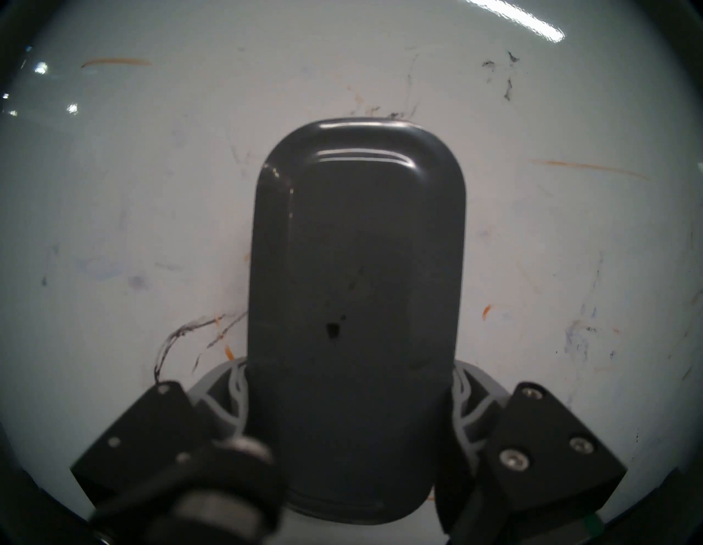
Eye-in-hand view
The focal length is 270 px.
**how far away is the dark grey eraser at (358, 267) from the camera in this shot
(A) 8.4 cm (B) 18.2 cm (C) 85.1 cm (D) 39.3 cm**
(A)

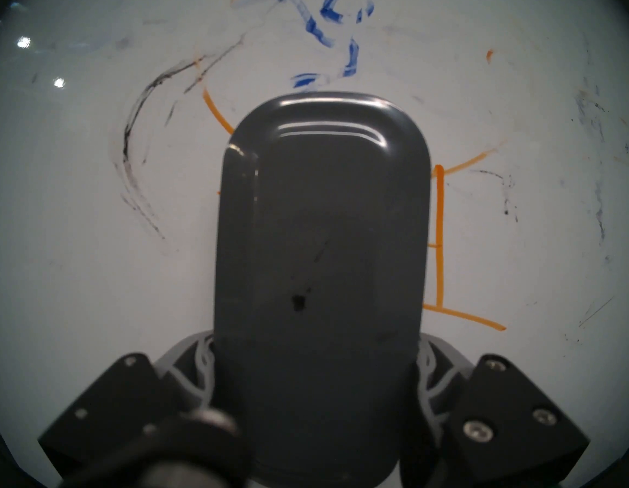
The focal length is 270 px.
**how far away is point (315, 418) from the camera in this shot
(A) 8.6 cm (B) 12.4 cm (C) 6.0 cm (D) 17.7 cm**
(A)

